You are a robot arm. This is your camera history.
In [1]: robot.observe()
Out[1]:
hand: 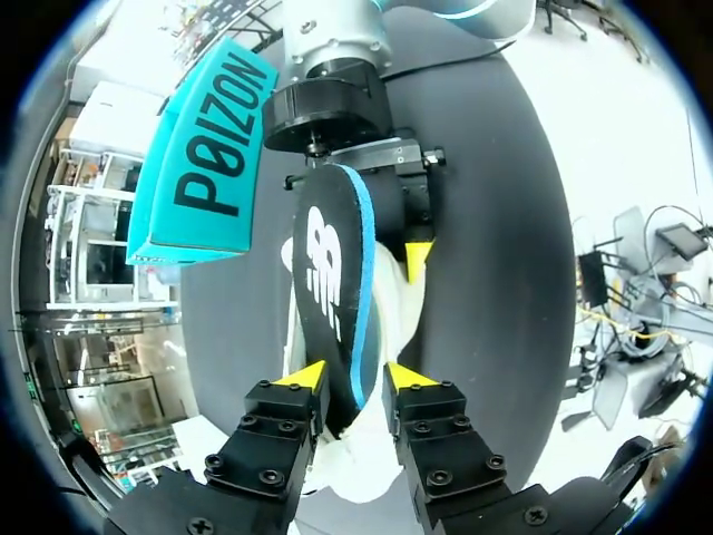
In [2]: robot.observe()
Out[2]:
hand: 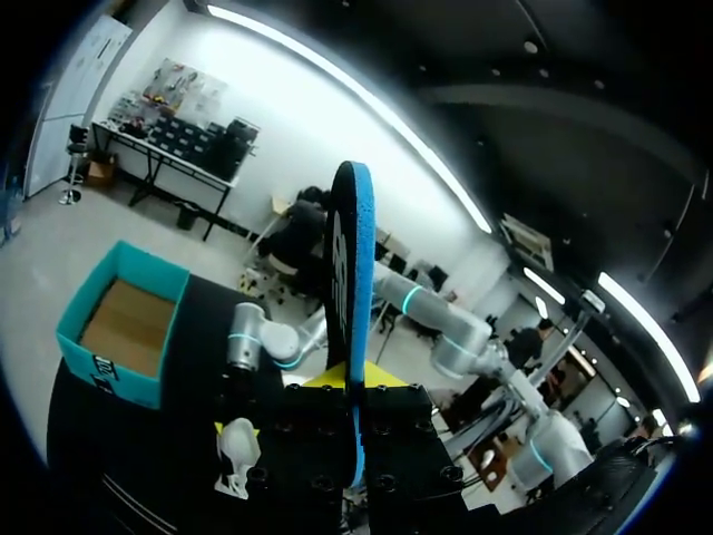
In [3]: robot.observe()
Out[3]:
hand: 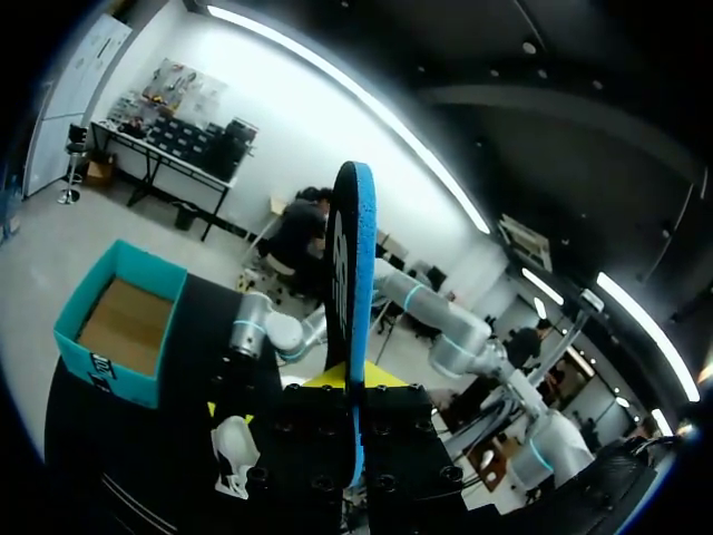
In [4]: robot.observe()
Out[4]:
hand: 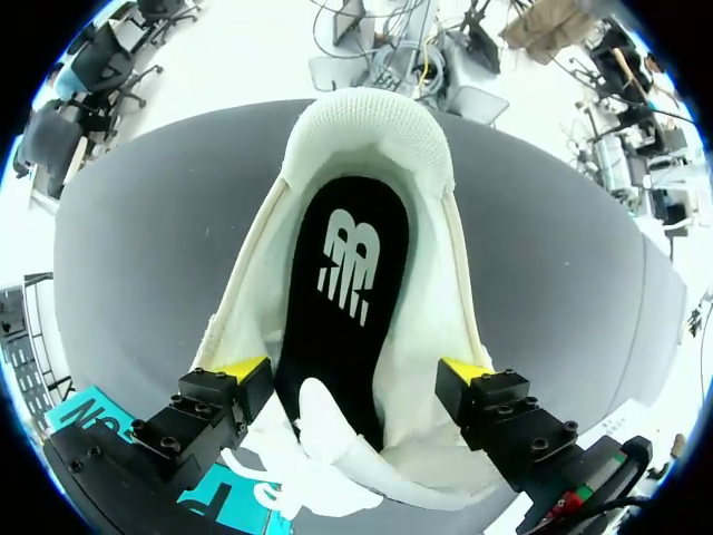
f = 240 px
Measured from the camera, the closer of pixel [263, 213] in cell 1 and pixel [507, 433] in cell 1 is pixel [507, 433] in cell 1.
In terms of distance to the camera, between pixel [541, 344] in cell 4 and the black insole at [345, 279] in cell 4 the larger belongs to pixel [541, 344] in cell 4.
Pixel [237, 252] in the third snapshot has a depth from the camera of 275.3 centimeters.
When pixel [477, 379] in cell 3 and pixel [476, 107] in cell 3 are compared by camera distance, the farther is pixel [476, 107] in cell 3.
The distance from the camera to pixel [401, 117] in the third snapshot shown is 243.4 centimeters.
